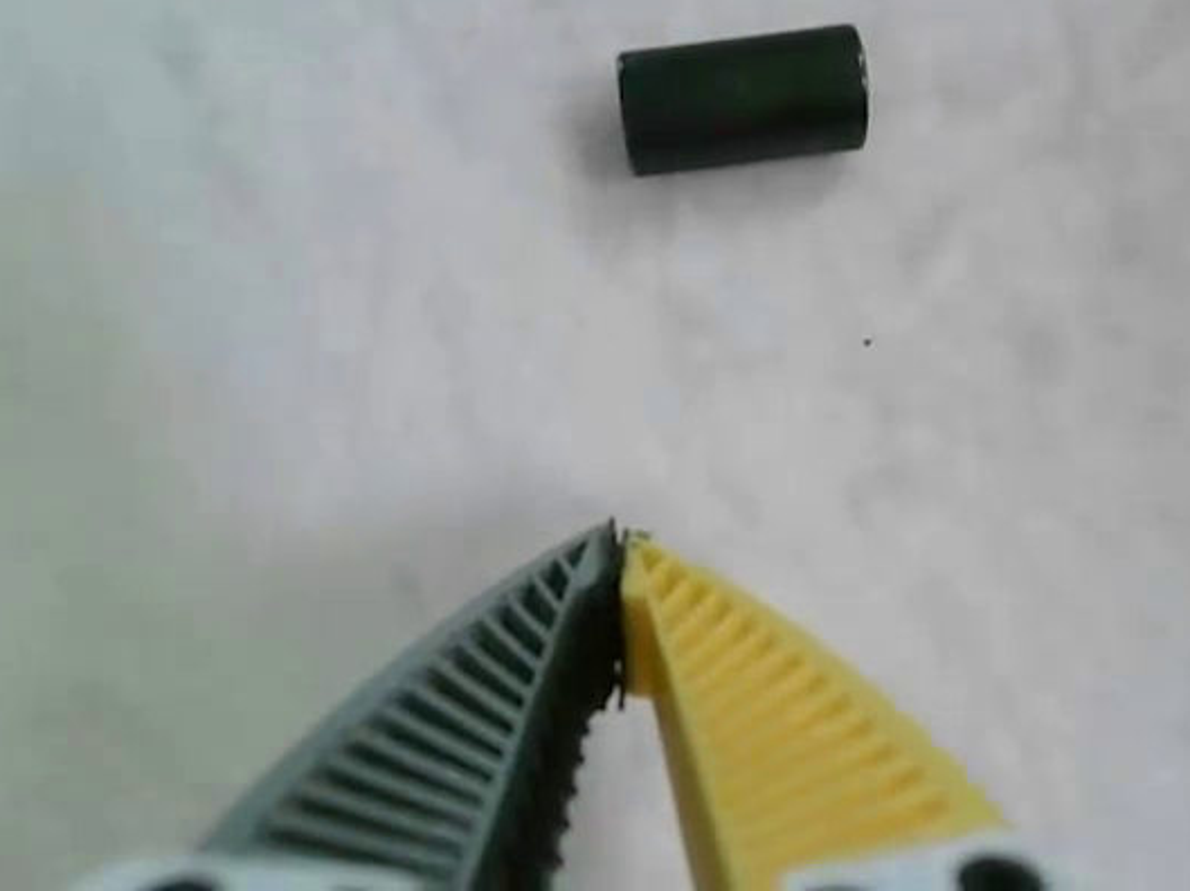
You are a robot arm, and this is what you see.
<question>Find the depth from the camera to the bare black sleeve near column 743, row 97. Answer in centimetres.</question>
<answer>14.1 cm, roughly.</answer>
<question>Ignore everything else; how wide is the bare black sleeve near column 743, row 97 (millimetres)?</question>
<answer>I'd say 17 mm.</answer>
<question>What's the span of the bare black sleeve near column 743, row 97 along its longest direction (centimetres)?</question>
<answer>Somewhere around 3.4 cm.</answer>
